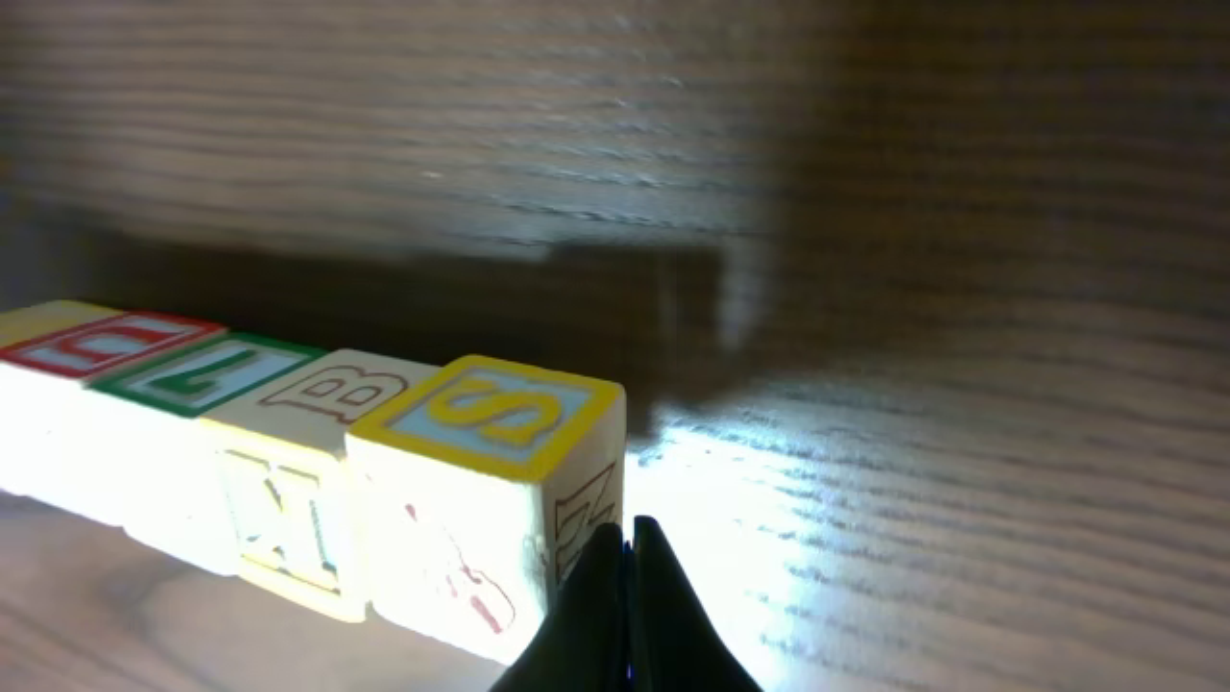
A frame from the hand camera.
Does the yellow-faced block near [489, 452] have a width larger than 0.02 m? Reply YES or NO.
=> YES.
